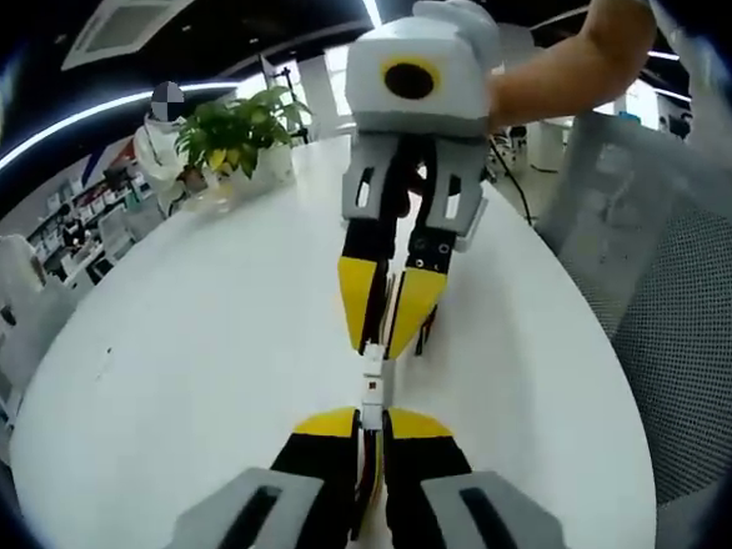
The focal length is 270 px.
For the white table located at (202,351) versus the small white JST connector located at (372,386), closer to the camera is the small white JST connector.
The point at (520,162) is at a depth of 317.5cm.
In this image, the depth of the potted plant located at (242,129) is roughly 53.8cm.
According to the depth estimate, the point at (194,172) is 110.0cm from the camera.
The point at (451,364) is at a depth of 16.4cm.
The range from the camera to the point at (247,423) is 15.1cm.
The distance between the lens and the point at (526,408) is 12.3cm.
